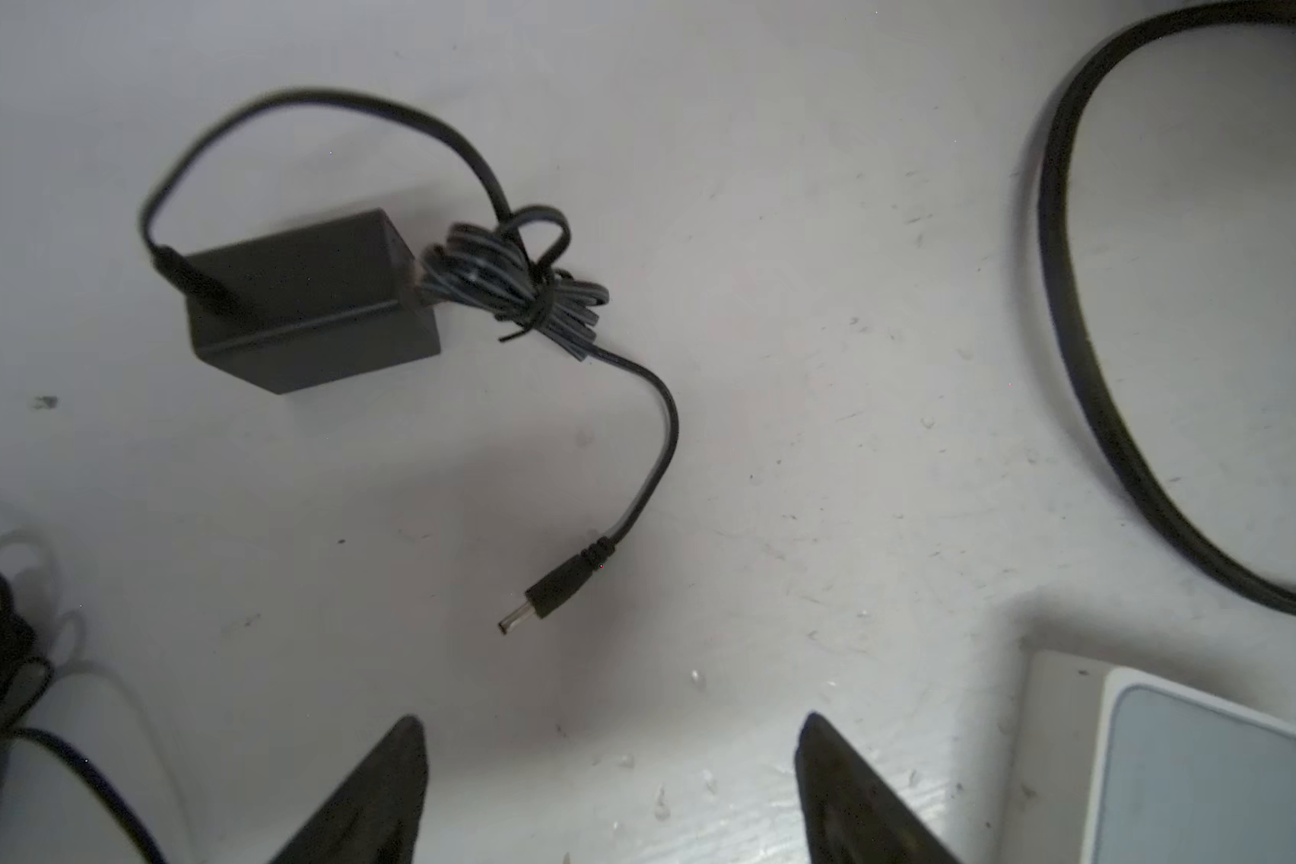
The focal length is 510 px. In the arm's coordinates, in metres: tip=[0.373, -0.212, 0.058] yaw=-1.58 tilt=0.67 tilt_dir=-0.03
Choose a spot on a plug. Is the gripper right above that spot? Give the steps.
Plug: at (551, 601)
Going straight down, the gripper lands at: (598, 682)
Error right in the picture ≈ -0.012 m
Error up in the picture ≈ 0.021 m
Picture right, in the arm's axes = (cos(yaw), sin(yaw)) = (cos(-1.58), sin(-1.58)) = (-0.009, -1.000)
Picture up, in the arm's axes = (-sin(yaw), cos(yaw)) = (1.000, -0.009)
Move = error right × picture right + error up × picture up = -0.012 × (-0.009, -1.000) + 0.021 × (1.000, -0.009) = (0.021, 0.012) m
New position = tip + move = (0.373, -0.212) + (0.021, 0.012) = (0.394, -0.200) m
Distance to move = √(0.021² + 0.012²) = 0.024 m
Lined up (within 0.02 m)? 0.024 ≥ 0.02, so no
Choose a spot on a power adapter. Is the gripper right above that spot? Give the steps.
Power adapter: at (310, 301)
Going straight down, the gripper lands at: (598, 682)
Error right in the picture ≈ -0.070 m
Error up in the picture ≈ 0.087 m
Picture right, in the arm's axes = (cos(yaw), sin(yaw)) = (cos(-1.58), sin(-1.58)) = (-0.009, -1.000)
Picture up, in the arm's axes = (-sin(yaw), cos(yaw)) = (1.000, -0.009)
Move = error right × picture right + error up × picture up = -0.070 × (-0.009, -1.000) + 0.087 × (1.000, -0.009) = (0.088, 0.069) m
New position = tip + move = (0.373, -0.212) + (0.088, 0.069) = (0.461, -0.143) m
Distance to move = √(0.088² + 0.069²) = 0.112 m
Lined up (within 0.02 m)? 0.112 ≥ 0.02, so no
